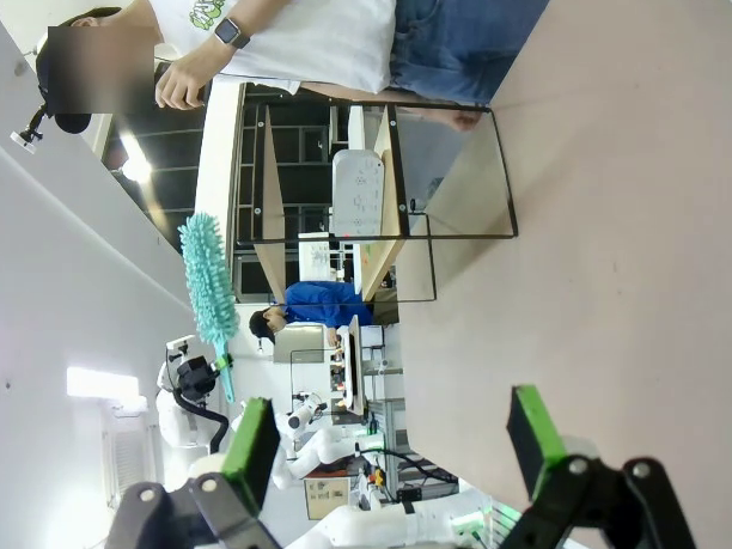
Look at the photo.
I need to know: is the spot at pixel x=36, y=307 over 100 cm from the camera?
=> yes
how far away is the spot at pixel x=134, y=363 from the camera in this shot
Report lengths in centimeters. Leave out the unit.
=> 297
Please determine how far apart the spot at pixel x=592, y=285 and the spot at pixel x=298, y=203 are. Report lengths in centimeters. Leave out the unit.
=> 547
